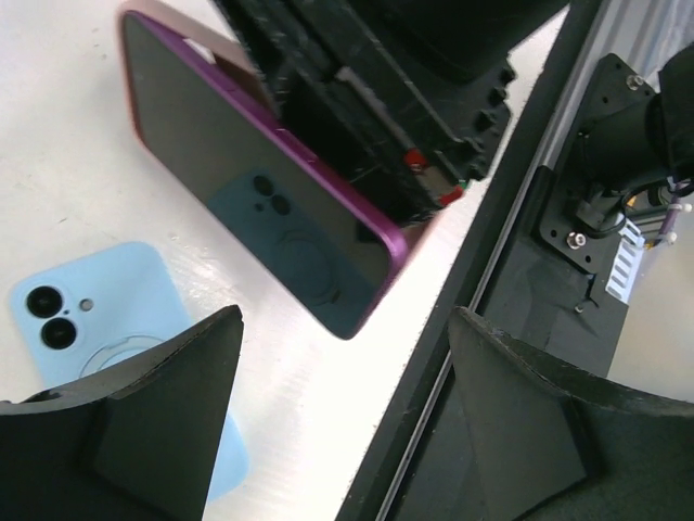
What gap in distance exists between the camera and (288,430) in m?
0.258

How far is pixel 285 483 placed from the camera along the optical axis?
0.834ft

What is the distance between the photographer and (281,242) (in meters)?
0.167

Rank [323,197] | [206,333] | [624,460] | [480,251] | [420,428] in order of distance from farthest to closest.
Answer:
[480,251]
[420,428]
[323,197]
[206,333]
[624,460]

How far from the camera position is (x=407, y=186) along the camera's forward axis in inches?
5.01

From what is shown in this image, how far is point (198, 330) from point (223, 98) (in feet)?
0.268

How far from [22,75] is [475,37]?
0.811 ft

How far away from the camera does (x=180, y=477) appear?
0.322 feet

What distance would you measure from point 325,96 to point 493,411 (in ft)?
0.313

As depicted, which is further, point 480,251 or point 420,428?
point 480,251

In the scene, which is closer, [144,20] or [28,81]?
[144,20]

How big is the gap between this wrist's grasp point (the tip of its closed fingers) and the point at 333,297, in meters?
0.016

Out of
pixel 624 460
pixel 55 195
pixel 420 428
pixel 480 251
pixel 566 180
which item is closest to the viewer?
pixel 624 460

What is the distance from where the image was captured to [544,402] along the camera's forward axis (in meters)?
0.078

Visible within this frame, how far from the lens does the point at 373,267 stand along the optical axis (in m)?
0.141

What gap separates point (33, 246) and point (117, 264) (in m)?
0.044

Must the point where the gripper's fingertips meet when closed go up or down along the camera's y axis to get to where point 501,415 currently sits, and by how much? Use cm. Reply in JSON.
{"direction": "down", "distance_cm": 1.8}

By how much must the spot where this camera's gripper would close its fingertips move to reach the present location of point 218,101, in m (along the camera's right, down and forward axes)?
(-0.045, -0.076, 0.000)

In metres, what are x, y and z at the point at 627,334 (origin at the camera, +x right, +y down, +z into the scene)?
(0.238, 0.058, 0.362)

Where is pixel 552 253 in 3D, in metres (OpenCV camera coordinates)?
(0.163, -0.011, 0.341)

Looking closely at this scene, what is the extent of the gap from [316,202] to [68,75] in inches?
7.64

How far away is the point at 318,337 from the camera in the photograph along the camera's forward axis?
27.1 centimetres

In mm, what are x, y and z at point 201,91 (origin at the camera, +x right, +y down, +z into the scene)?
(-54, -64, 154)

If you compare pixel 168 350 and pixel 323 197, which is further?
pixel 323 197

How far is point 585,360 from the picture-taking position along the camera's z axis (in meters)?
0.338

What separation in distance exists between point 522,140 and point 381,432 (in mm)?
254

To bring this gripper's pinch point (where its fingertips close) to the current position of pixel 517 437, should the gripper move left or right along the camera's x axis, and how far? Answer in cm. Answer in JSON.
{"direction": "right", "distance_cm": 3.8}
